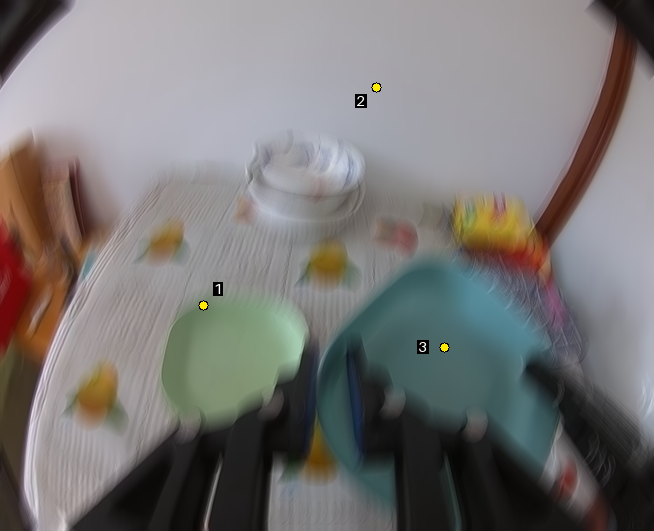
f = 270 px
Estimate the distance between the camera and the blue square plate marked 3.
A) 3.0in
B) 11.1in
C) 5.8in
C

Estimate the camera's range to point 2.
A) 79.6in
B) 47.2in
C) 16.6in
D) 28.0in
C

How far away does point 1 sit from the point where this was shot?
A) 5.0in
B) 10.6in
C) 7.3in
B

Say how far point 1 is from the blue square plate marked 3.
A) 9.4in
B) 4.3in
A

